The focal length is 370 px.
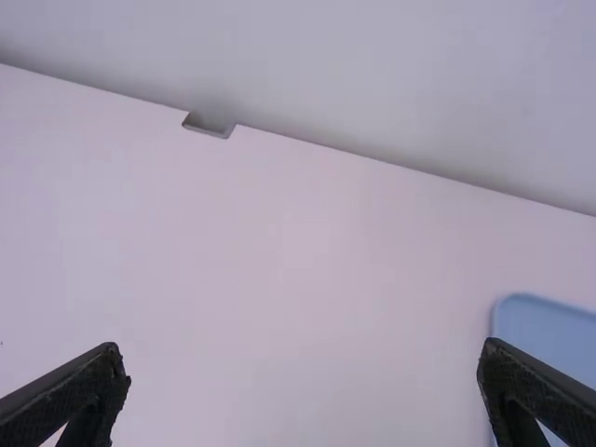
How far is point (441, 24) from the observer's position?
0.336 m

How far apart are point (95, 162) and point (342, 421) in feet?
1.233

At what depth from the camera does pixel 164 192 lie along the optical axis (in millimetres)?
401

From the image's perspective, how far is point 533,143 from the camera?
0.404 metres

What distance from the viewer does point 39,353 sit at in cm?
30.0

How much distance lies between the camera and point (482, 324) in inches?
13.59

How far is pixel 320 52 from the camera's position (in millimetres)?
389

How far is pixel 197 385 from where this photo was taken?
296 millimetres

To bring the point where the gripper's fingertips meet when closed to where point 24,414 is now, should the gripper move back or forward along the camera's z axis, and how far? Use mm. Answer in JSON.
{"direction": "back", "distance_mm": 32}

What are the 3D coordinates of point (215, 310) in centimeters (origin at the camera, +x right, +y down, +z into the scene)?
(-7.6, 7.5, 33.2)

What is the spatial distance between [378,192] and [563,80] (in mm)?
205

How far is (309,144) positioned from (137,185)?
20.9cm

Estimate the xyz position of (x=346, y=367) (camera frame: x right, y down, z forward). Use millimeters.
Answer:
(41, 120, 314)

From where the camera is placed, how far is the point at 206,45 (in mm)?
420

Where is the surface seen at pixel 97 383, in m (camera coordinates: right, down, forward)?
(-0.046, 0.036, 0.083)

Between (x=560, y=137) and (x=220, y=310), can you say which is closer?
(x=220, y=310)

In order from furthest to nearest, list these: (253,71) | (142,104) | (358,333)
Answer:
(142,104), (253,71), (358,333)

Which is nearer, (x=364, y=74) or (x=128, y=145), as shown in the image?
(x=364, y=74)

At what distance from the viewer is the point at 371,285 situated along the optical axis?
0.359 m

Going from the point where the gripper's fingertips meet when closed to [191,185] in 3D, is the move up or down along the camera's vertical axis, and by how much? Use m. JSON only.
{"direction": "up", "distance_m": 0.082}

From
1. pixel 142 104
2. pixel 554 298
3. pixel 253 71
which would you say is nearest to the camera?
pixel 554 298

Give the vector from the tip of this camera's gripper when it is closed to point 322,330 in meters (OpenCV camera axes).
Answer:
(0.021, 0.058, 0.236)

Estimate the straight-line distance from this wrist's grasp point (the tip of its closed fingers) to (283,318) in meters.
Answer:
0.244

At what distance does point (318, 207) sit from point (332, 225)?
29 mm

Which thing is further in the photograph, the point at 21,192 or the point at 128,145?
the point at 128,145

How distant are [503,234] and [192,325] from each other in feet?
1.129

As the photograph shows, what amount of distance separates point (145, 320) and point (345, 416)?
7.45 inches
